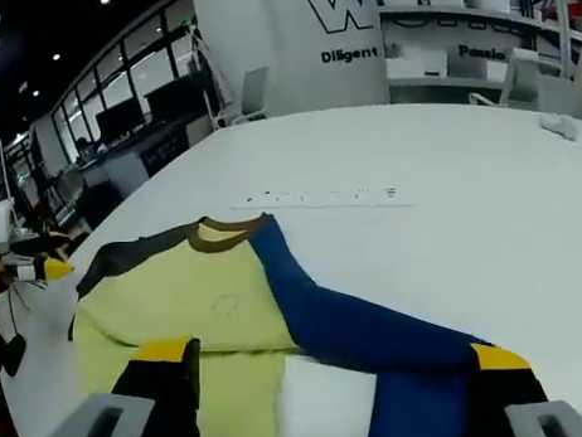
Point (335,353) sits 18.0 cm from the camera.
The z-distance from the camera to point (382,291) is 23.5 cm.
In camera coordinates, point (489,287) has a depth of 19.5 cm.
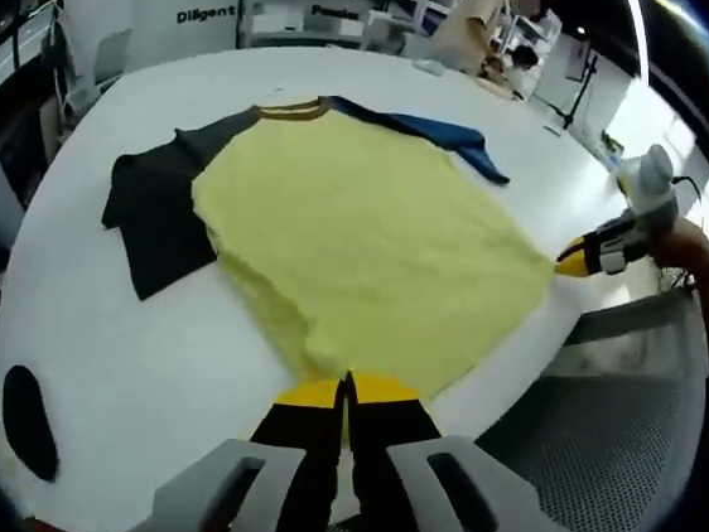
Point (379,341) sits 15.8 cm from the camera.
The z-distance from the camera to point (144,377) is 10.7 cm.
In camera coordinates, point (178,151) has a depth of 21.4 cm.
